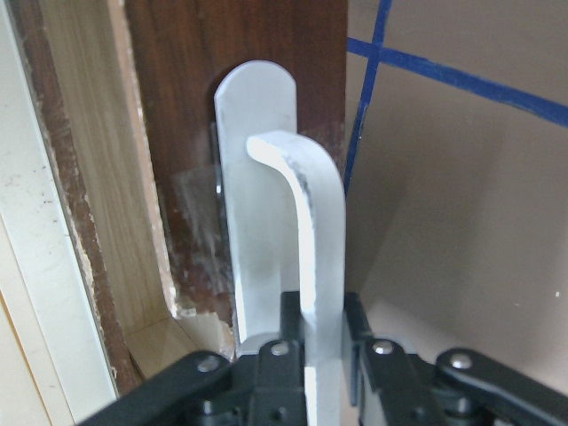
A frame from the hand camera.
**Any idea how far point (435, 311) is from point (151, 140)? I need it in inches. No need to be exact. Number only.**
10

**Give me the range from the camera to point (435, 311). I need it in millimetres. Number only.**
314

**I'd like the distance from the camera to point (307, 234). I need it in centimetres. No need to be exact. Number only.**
12

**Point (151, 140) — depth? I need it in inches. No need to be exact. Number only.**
5

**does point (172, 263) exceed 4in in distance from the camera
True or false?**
True.

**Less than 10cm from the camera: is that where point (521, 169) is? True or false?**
False.

